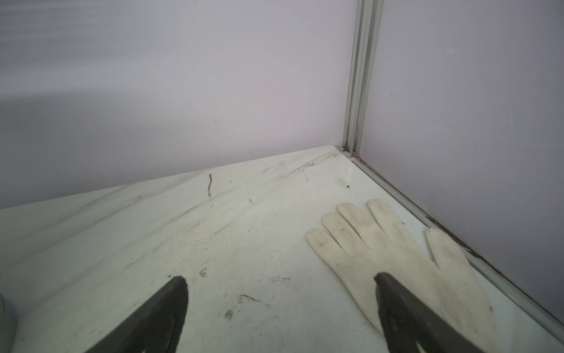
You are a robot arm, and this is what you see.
Query: How far does the hand have to reach forward to get level with the white glove at (397, 259), in cm?
Result: 9.0
Query: Test item: indicate whether the white glove at (397, 259) is located left or right of the gripper.
Result: right
